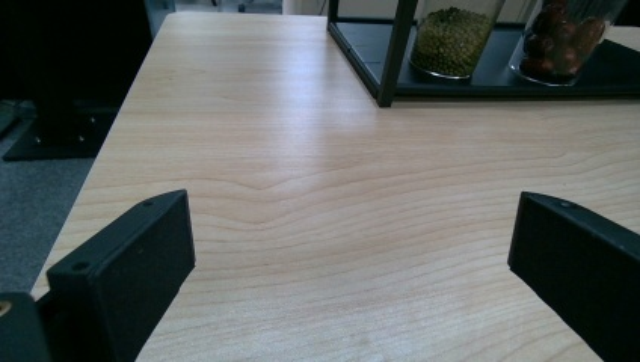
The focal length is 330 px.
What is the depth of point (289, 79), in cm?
29.1
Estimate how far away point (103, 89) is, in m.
1.246
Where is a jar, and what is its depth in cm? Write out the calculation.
Location: (456, 21)
Opposite edges: (418, 25), (486, 42)
Span in the image = √((486 - 418)² + (42 - 25)²) = 70 px
True span ≈ 6.1 cm
Depth = focal length · true span / span in the image = 330 · 6.1 / 70 = 28.8 cm
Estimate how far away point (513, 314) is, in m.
0.137
